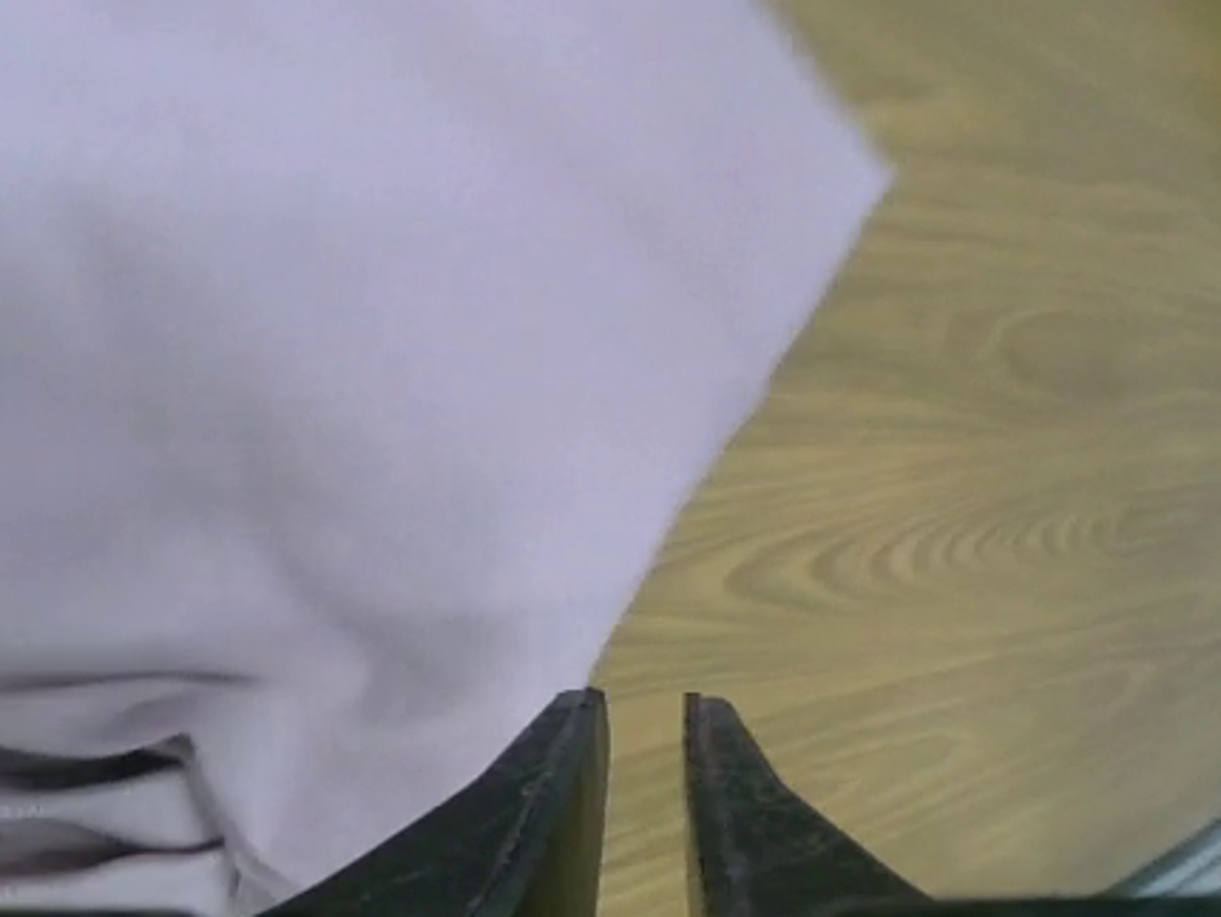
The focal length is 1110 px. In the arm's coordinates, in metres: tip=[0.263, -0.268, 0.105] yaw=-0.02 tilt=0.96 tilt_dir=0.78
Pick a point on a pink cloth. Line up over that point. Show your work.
Pink cloth: at (285, 288)
Going straight down, the gripper lands at: (365, 610)
Offset right in the image ≈ -0.011 m
Offset up in the image ≈ 0.056 m
Image right, in the arm's axes = (cos(yaw), sin(yaw)) = (cos(-0.02), sin(-0.02)) = (1.000, -0.020)
Image up, in the arm's axes = (-sin(yaw), cos(yaw)) = (0.020, 1.000)
Move = offset right · image right + offset up · image up = -0.011 · (1.000, -0.020) + 0.056 · (0.020, 1.000) = (-0.010, 0.056) m
Target = tip + move = (0.263, -0.268) + (-0.010, 0.056) = (0.253, -0.212) m
Distance to move = √((-0.010)² + 0.056²) = 0.057 m
Lined up already (within 0.02 m)? 0.057 ≥ 0.02, so no
